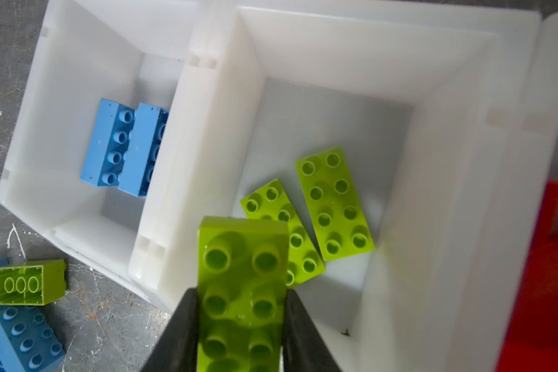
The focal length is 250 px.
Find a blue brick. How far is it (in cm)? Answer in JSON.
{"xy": [108, 146], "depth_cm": 18.8}
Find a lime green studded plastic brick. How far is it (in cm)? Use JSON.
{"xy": [242, 273], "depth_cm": 8.1}
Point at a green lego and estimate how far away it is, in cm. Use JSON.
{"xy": [30, 284], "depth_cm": 22.1}
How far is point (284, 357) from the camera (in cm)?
8.0
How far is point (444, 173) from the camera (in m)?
0.097
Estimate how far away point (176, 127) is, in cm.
11.9
